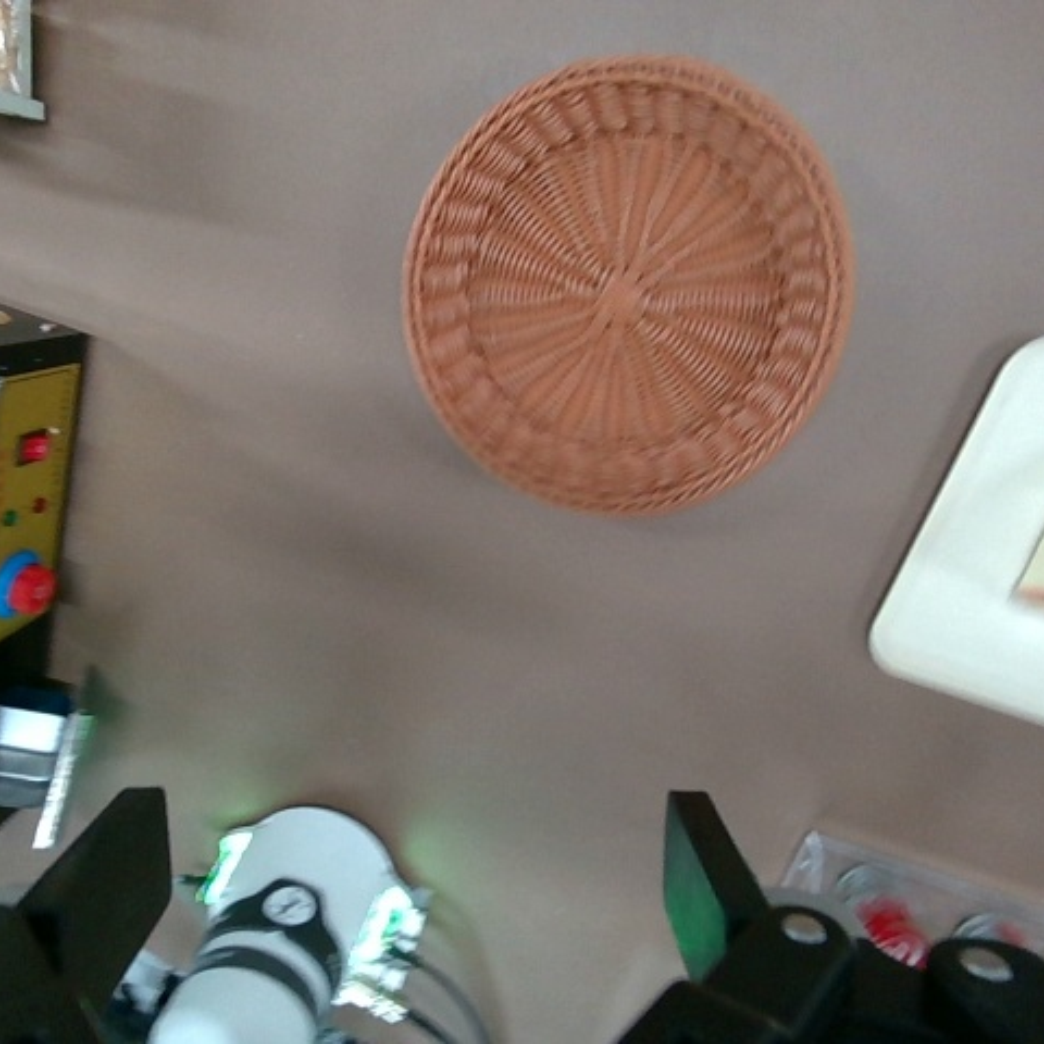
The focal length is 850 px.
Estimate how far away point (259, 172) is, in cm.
62.6
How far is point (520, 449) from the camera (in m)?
0.622
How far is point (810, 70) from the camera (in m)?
0.547
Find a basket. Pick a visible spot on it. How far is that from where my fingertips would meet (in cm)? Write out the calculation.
Where the fingertips would meet: pixel (423, 803), depth: about 16.3 cm
Basket: pixel (629, 283), depth: about 59.2 cm
Forward = object depth - fingertip depth = 59.2 - 16.3 = 42.9 cm
Right of the fingertips: about 11.3 cm
Down from the fingertips: about -22.8 cm
Straight-line distance = sqrt(forward^2 + right^2 + down^2) = sqrt(42.9^2 + 11.3^2 + (-22.8)^2) = 49.9 cm
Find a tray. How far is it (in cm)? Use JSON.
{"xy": [1003, 631], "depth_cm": 63.8}
